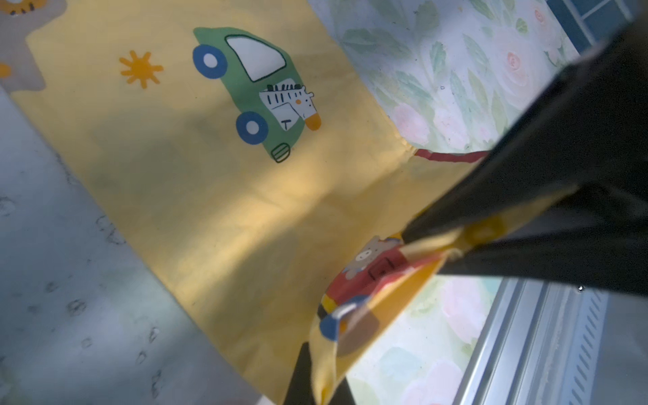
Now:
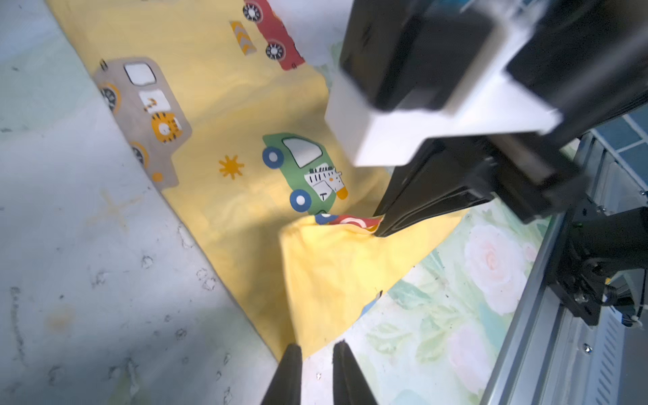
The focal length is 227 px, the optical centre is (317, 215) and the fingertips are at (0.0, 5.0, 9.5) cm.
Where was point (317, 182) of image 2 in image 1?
[278, 104]
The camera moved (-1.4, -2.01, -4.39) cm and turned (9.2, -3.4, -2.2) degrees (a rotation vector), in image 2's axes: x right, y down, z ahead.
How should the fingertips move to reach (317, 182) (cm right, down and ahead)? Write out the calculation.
In image 1: (278, 104)
Lens distortion: small, but non-square pixels can throw off triangulation
Depth ≈ 19.3 cm
Right of the camera = (x − centre x) × depth / focal length = (317 − 317) × 19.3 / 227 = 0.0 cm
Down from the camera = (y − centre y) × depth / focal length = (182 − 215) × 19.3 / 227 = -2.8 cm
Offset = (right, down, depth) − fingertips = (0.0, -2.8, 19.3) − (0.0, 5.0, 9.5) = (0.0, -7.8, 9.8) cm
Is that point where the fingertips would close? no
